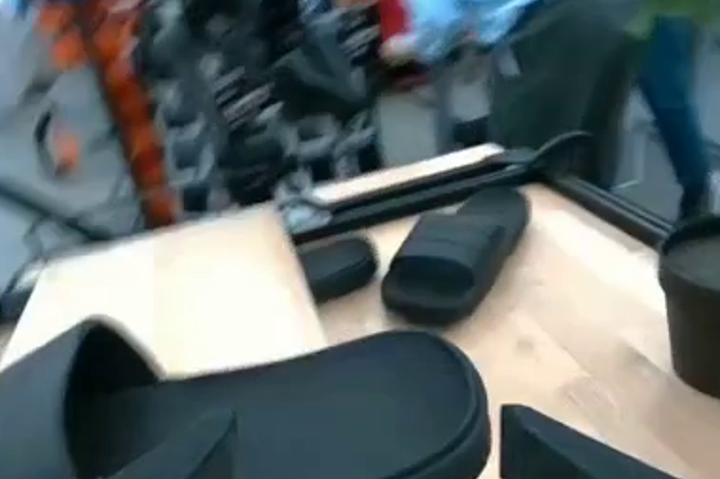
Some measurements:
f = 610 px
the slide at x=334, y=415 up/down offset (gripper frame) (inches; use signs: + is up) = -2.1
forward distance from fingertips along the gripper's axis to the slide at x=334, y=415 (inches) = 4.1
